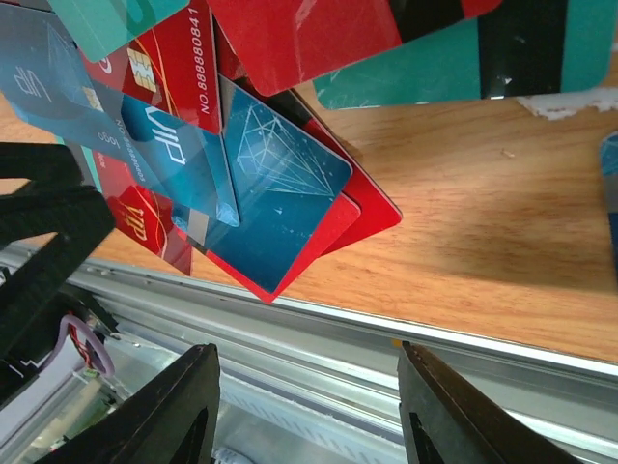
If the hand keeps moving straight where it points, how far until the fingertips are level with the red card seen at (166, 68)?
Approximately 3.8 cm.
How far is the red card seen at (166, 68) displaced sideways from the gripper fingers?
It comes to 3.8 cm left.
right shift needed to reach the blue card seen at (175, 159)? Yes or no?
No
Advance the TCP 10 cm along its approach direction: would it remain short of the blue card seen at (175, 159)? Yes or no?
No
Does the robot need to move its hand up or down, as its camera sees things, to point at the red card seen at (166, 68)?
Head up to aim at the red card seen at (166, 68).
